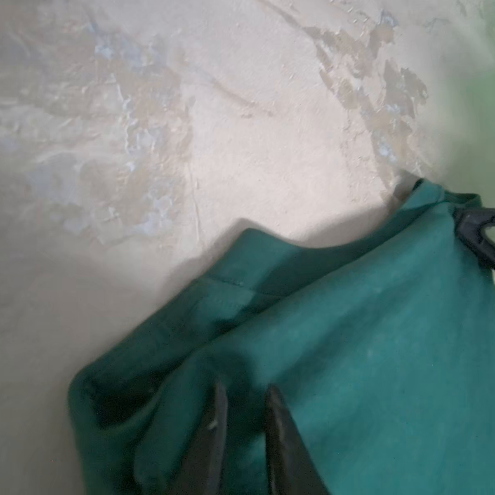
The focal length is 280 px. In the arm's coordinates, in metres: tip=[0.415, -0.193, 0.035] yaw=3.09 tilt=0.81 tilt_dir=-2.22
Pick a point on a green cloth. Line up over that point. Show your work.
Green cloth: at (379, 342)
Where the gripper would land: (217, 383)
Gap right in the image ≈ 0.078 m
Gap up in the image ≈ 0.010 m
Image right, in the arm's axes = (cos(yaw), sin(yaw)) = (cos(3.09), sin(3.09)) = (-0.999, 0.052)
Image up, in the arm's axes = (-sin(yaw), cos(yaw)) = (-0.052, -0.999)
Move = gap right * image right + gap up * image up = 0.078 * (-0.999, 0.052) + 0.010 * (-0.052, -0.999) = (-0.078, -0.006) m
Target = tip + move = (0.415, -0.193) + (-0.078, -0.006) = (0.337, -0.199) m
Length of the move = sqrt((-0.078)^2 + (-0.006)^2) = 0.078 m
Lined up to begin with (within 0.02 m)? 0.078 >= 0.02, so no
